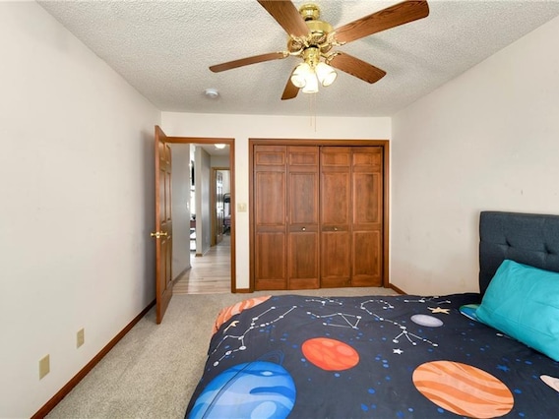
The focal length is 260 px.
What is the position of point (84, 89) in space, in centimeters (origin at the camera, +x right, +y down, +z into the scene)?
(-146, -89, 195)

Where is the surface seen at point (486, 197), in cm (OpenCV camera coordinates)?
(171, -10, 211)

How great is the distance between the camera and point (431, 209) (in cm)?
279

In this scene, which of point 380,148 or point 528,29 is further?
point 380,148

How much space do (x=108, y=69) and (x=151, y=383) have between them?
2.54 metres

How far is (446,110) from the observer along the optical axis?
8.41 ft

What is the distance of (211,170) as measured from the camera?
7.13 metres

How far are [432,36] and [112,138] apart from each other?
2.69m

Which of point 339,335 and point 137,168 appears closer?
point 339,335

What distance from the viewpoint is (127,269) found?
2557mm

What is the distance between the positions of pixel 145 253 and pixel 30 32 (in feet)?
6.90

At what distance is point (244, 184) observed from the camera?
3.55 metres

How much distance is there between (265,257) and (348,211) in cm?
136

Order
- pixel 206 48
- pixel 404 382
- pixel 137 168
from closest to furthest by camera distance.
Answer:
1. pixel 404 382
2. pixel 206 48
3. pixel 137 168

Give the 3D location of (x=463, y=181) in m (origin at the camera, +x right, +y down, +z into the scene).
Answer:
(1.69, -0.26, 2.35)

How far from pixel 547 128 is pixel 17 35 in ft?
10.5

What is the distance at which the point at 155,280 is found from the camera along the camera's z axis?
10.7 feet

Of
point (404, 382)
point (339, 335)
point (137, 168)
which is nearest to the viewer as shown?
point (404, 382)

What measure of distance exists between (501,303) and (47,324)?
2625mm

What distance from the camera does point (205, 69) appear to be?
2.31 meters

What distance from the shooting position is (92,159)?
2032 millimetres

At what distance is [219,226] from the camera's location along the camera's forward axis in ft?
26.9
